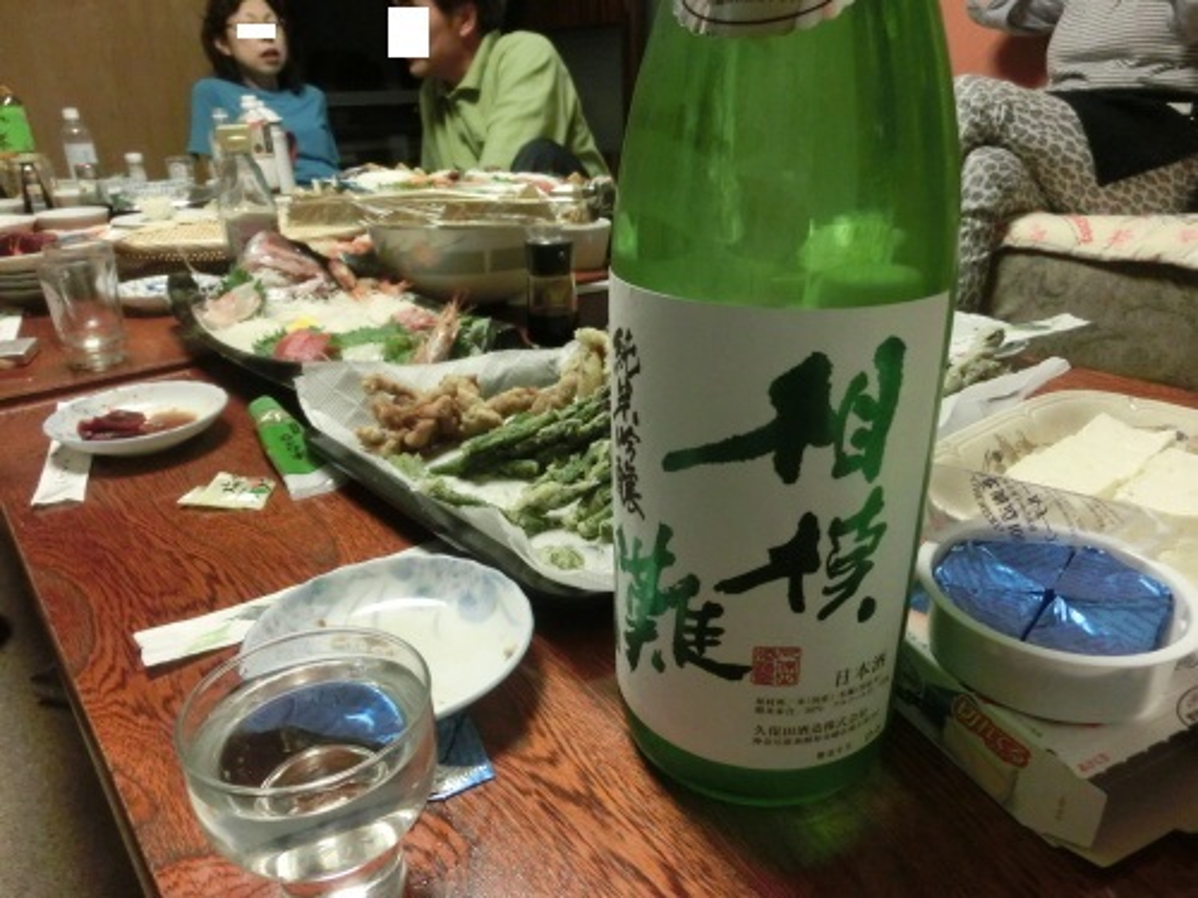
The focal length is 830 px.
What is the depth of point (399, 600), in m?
0.337
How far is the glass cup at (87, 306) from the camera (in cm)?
73.9
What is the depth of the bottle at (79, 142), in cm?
203.1
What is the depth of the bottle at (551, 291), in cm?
73.6
